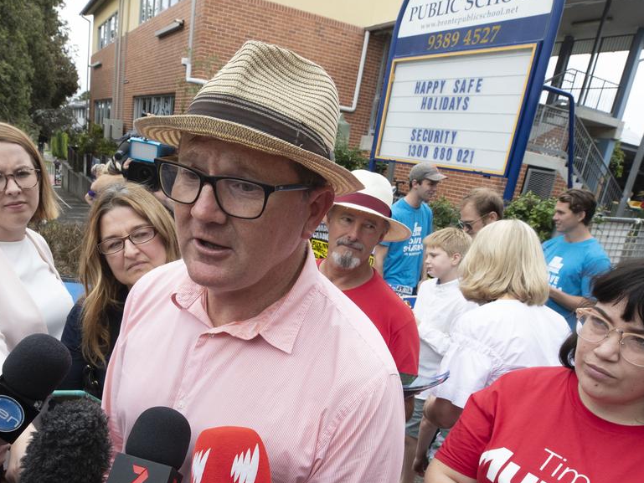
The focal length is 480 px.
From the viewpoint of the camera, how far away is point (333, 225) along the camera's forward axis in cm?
305

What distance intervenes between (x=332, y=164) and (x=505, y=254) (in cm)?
209

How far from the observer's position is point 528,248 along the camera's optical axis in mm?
3074

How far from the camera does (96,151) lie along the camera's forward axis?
15652mm

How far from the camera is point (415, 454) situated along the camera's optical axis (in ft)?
11.9

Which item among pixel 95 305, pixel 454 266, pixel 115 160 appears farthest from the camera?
pixel 115 160

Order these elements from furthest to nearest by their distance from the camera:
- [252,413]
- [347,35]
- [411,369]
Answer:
[347,35]
[411,369]
[252,413]

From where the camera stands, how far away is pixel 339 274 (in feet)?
9.85

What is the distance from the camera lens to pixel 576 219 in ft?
15.1

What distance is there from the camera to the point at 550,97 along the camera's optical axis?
14556mm

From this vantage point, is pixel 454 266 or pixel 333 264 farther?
pixel 454 266

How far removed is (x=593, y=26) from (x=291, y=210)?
17389 mm

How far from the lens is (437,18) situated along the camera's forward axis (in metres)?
7.38

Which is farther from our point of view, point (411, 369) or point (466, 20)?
point (466, 20)

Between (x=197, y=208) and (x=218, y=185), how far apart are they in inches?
3.2

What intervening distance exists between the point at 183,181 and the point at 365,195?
1.86 m

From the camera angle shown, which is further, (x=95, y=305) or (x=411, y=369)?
(x=411, y=369)

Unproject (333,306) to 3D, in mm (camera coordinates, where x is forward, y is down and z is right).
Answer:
(1365, 187, 27)

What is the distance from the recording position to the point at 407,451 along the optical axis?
3.73 meters

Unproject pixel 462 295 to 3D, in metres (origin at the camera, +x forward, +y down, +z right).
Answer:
(3.43, 0.38, 0.95)

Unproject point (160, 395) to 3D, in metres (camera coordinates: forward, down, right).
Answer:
(1.34, 0.45, -0.48)

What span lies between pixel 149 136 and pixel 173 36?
40.2 ft

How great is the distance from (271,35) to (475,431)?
11276 millimetres
